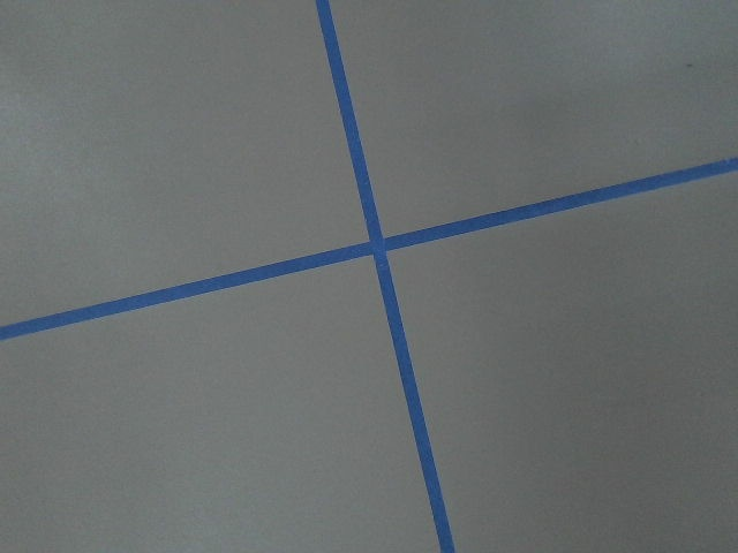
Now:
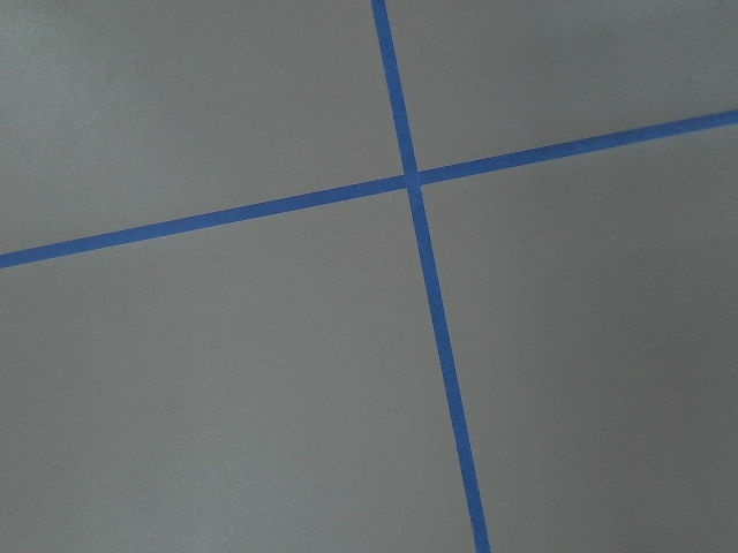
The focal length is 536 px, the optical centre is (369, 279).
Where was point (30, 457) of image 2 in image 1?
[13, 530]
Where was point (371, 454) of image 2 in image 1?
[348, 513]
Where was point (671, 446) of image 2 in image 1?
[636, 493]
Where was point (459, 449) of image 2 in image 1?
[433, 505]
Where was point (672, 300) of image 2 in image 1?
[630, 352]
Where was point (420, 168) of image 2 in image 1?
[385, 235]
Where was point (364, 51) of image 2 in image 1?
[328, 125]
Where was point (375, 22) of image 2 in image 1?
[337, 98]
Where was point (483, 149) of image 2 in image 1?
[444, 215]
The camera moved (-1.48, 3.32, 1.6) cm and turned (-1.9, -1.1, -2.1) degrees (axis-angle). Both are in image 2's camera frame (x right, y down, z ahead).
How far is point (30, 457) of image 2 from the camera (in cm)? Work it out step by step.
Same point in image 1: (13, 530)
Lens distortion: small
Without the rotation = (13, 530) rotated by (1.9, 1.1, 2.1) degrees = (24, 493)
Parallax in y = 493 - 457 = 36 px
Pixels from centre = 493 - 279 = 214 px
Depth = (focal length * move down - pixels from centre * move ahead) / parallax = (536 * 3.32 - 214 * 1.6) / 36 = (1779.52 - 342.4) / 36 = 1437.12 / 36 = 39.9 cm
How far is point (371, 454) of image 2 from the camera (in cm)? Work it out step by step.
Same point in image 1: (348, 513)
Lens distortion: small
Without the rotation = (348, 513) rotated by (1.9, 1.1, 2.1) degrees = (350, 491)
Parallax in y = 491 - 454 = 37 px
Pixels from centre = 491 - 279 = 212 px
Depth = (focal length * move down - pixels from centre * move ahead) / parallax = (536 * 3.32 - 212 * 1.6) / 37 = (1779.52 - 339.2) / 37 = 1440.32 / 37 = 38.9 cm
